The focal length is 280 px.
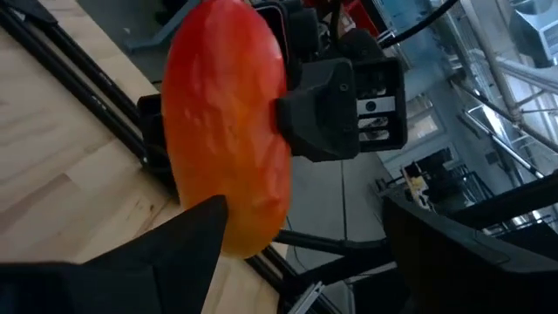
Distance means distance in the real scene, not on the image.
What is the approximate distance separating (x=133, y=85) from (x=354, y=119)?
0.580 m

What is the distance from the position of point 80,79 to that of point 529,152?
5301 mm

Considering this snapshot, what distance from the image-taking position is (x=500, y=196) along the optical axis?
45.3 centimetres

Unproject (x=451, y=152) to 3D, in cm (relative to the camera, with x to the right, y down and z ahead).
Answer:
(300.1, -13.0, 494.1)

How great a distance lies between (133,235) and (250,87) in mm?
418

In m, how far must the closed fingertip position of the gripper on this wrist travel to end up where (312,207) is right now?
3.100

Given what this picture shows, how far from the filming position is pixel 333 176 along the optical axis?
4.237m

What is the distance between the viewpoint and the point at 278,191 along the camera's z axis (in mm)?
117

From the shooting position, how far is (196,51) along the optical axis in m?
0.108

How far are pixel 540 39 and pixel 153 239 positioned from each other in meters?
4.233

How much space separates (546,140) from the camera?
3.650 meters

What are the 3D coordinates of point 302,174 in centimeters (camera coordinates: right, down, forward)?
(26.1, 17.1, 336.0)

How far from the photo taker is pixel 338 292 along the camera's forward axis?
2.297m

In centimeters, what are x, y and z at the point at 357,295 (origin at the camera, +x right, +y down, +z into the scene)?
(66.5, 117.2, 242.4)

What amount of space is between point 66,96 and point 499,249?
583 mm

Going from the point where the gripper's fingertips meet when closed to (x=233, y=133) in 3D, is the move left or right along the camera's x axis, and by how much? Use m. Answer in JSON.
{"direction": "left", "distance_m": 0.028}

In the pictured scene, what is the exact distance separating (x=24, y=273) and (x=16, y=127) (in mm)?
476

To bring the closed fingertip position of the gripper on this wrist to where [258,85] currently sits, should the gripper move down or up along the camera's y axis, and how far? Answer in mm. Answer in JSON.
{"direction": "up", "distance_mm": 48}

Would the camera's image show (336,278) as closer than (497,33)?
Yes

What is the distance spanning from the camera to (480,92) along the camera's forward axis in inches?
174.98

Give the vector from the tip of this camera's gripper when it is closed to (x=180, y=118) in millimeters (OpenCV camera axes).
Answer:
(-50, -35, 2)

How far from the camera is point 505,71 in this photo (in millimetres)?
3746

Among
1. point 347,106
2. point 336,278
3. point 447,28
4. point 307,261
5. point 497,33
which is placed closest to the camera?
point 347,106

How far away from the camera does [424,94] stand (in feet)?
16.395

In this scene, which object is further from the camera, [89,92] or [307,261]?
[307,261]

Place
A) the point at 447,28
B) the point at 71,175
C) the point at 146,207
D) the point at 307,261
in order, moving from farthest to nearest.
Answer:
the point at 447,28 > the point at 307,261 > the point at 146,207 > the point at 71,175
